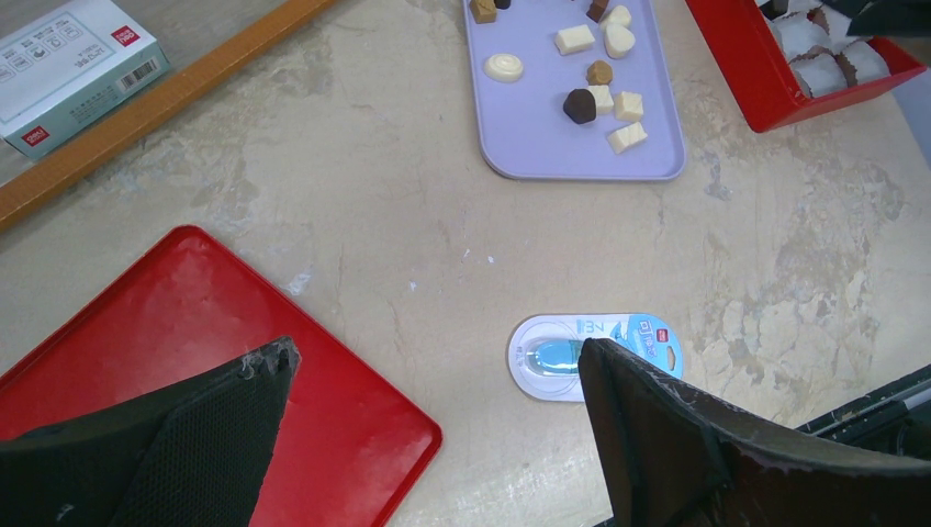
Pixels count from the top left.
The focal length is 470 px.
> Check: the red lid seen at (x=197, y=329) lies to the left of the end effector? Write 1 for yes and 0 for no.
1
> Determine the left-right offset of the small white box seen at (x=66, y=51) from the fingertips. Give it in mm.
255 mm to the left.
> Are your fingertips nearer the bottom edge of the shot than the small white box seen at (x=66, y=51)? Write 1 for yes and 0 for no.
1.
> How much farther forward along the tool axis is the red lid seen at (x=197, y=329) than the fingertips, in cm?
Roughly 10.8 cm.
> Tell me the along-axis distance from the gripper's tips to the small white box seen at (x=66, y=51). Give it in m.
Roughly 0.227 m.
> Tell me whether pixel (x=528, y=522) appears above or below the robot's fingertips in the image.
Below.
